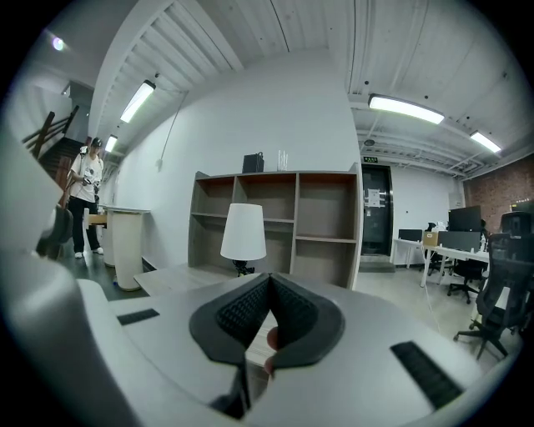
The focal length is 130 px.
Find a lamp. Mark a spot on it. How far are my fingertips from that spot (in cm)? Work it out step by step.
Where the fingertips would meet: at (261, 271), depth ≈ 10.7 cm
Lamp: at (243, 233), depth ≈ 35.8 cm
Ahead = object depth - fingertip depth = 35.8 - 10.7 = 25.1 cm
Right of the fingertips ≈ -6.8 cm
Down from the fingertips ≈ 0.9 cm
Total distance = √(ahead² + right² + down²) = √(25.1² + (-6.8)² + 0.9²) = 26.0 cm
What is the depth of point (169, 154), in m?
1.12
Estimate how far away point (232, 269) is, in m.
0.70
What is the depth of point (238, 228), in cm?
36.2
